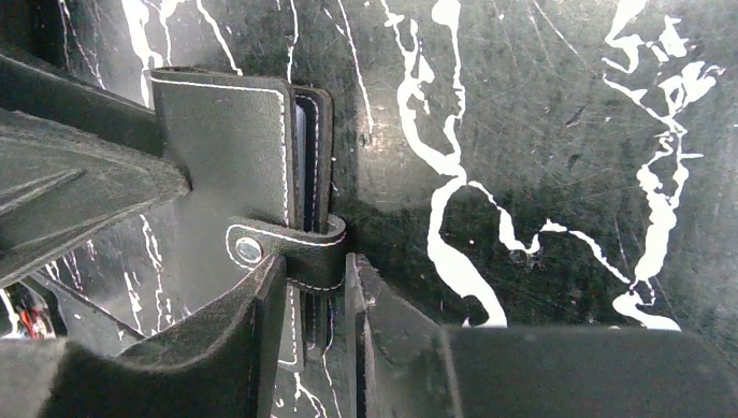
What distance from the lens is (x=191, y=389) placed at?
0.060 meters

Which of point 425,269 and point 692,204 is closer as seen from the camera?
point 692,204

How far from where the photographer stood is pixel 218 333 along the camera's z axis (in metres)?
0.081

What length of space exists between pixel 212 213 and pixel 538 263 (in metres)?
0.110

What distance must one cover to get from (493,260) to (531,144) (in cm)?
3.3

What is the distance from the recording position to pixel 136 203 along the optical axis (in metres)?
0.161

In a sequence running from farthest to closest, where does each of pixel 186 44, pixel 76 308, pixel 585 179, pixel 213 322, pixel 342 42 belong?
pixel 76 308 > pixel 186 44 > pixel 342 42 > pixel 585 179 > pixel 213 322

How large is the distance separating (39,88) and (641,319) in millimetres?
198

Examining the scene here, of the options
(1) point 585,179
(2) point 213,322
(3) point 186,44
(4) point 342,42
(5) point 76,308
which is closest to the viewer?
(2) point 213,322

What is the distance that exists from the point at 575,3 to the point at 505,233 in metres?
0.056

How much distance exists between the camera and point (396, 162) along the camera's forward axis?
13.7 centimetres

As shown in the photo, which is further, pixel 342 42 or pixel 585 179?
pixel 342 42

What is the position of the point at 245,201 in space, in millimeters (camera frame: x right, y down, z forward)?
(-41, -3, 154)

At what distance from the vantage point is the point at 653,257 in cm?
10.6

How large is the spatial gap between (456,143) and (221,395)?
0.272 ft

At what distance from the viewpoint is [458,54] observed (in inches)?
4.58

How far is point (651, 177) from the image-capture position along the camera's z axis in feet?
0.333

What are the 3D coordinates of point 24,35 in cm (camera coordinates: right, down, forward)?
(-18.4, -9.2, 23.3)

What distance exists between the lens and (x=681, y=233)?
0.333 feet

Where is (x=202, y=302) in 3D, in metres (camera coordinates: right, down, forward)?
(-0.068, 0.038, 0.186)

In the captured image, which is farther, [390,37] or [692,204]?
[390,37]

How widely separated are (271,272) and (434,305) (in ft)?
0.169

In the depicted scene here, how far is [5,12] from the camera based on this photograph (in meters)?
0.213
